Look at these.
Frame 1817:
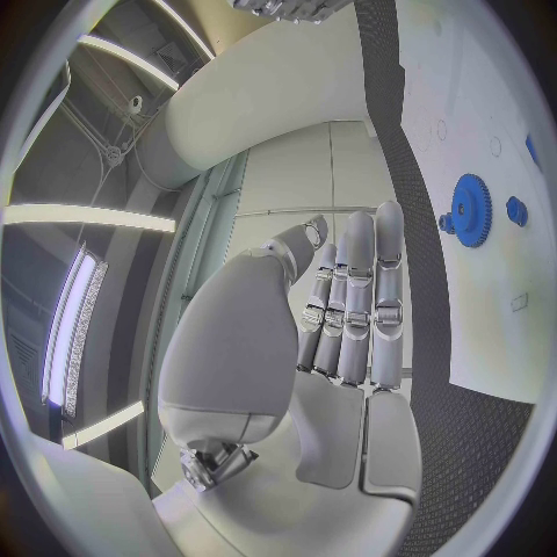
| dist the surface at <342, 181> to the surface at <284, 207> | 51 cm. |
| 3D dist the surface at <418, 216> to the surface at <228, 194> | 221 cm. |
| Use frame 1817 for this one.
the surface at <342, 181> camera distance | 113 cm. |
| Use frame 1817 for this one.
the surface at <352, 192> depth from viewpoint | 109 cm. |
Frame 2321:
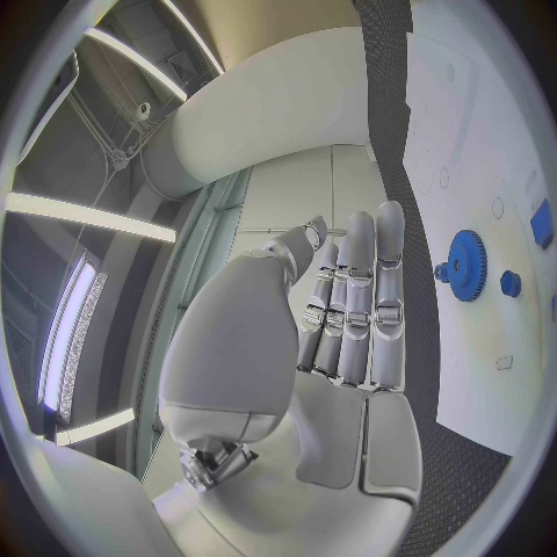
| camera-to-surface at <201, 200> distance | 188 cm. |
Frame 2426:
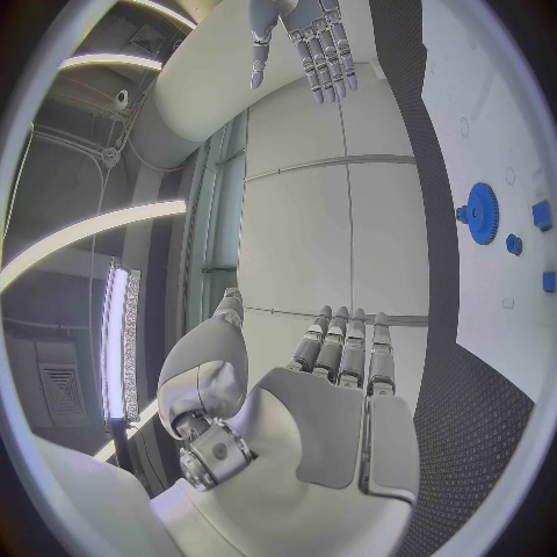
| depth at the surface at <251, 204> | 128 cm. |
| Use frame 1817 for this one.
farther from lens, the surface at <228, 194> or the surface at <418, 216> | The surface at <228, 194>. |
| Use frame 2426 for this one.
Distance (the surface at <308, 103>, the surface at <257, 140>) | 55 cm. |
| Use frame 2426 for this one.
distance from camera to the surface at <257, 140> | 127 cm. |
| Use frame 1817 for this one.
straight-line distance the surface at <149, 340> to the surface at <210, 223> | 138 cm. |
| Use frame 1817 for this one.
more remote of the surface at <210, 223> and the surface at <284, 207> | The surface at <210, 223>. |
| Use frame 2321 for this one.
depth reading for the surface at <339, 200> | 120 cm. |
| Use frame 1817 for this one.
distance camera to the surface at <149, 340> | 121 cm. |
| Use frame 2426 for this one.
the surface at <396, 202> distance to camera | 83 cm. |
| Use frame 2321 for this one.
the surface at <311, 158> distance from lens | 144 cm. |
